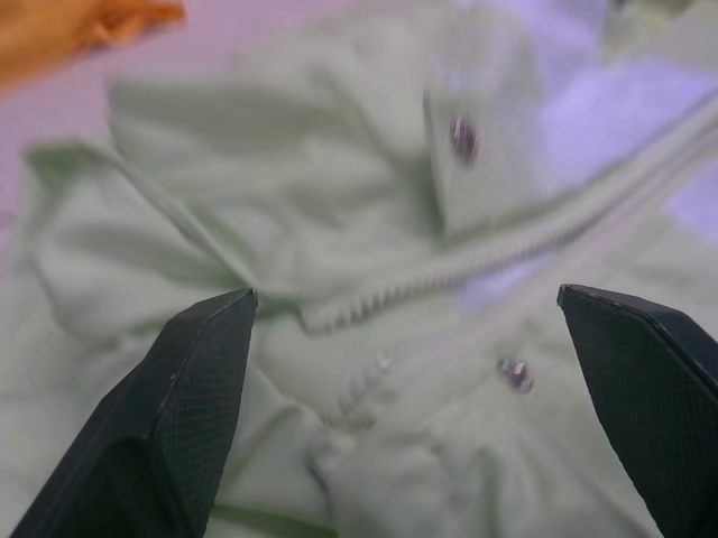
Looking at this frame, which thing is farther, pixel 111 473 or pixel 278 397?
pixel 278 397

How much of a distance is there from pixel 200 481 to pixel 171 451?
11 mm

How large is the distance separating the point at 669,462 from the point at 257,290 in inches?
3.69

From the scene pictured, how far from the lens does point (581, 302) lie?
0.311 ft

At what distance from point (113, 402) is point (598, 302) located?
88 mm

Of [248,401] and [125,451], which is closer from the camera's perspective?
[125,451]

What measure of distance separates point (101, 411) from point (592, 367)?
0.290 feet

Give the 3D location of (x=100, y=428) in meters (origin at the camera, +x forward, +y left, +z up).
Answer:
(0.059, 0.035, -0.021)

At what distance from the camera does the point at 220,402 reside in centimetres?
7.8

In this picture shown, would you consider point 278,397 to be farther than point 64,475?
Yes

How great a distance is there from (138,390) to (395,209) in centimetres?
9.8

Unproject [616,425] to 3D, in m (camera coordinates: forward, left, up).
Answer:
(0.081, -0.048, -0.029)

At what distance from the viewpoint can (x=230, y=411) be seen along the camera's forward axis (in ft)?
0.27

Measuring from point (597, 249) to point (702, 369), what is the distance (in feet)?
0.31

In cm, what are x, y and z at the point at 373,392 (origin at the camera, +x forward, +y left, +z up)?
(10.3, -0.3, -2.8)

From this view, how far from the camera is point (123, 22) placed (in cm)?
31.4

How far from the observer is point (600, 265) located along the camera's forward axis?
0.14 m

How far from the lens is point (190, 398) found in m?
0.07

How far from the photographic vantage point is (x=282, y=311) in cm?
12.0

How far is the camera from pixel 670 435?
67 mm

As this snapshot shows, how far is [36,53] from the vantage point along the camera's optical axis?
288mm
